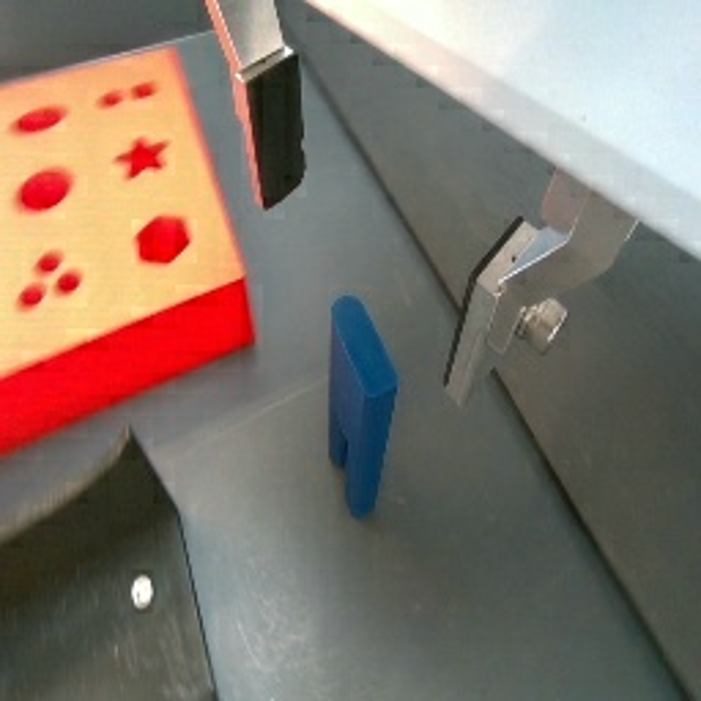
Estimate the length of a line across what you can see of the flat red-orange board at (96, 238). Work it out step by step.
True size ≈ 23.1 cm
Edge pixels: (61, 73), (130, 394)
Size in the image = sqrt((130 - 61)^2 + (394 - 73)^2) = 328 px
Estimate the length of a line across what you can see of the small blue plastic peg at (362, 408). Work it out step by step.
True size ≈ 10.0 cm
Edge pixels: (362, 305), (362, 516)
Size in the image = 516 - 305 = 211 px
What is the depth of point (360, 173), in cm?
38.3
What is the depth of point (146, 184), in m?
0.292
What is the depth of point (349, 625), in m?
0.219
